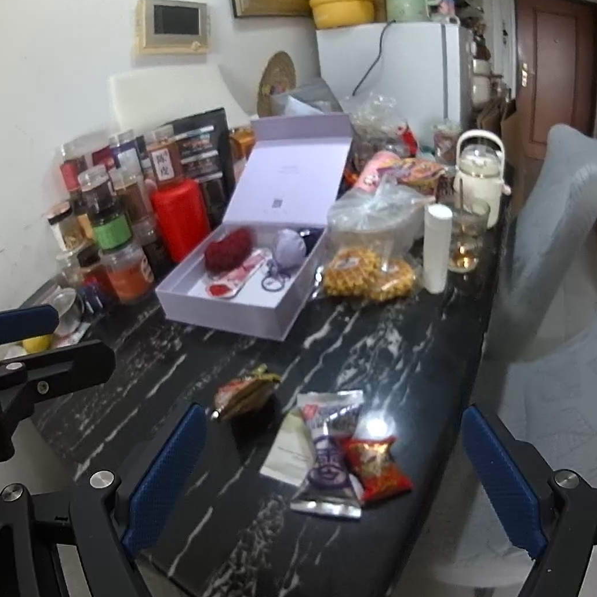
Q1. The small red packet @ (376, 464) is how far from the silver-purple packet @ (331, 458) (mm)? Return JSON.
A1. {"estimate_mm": 42}

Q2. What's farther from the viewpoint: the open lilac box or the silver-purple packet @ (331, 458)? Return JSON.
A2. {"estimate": "open lilac box"}

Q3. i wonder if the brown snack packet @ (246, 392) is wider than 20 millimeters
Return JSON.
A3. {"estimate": true}

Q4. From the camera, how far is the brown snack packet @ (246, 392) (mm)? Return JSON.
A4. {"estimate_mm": 348}

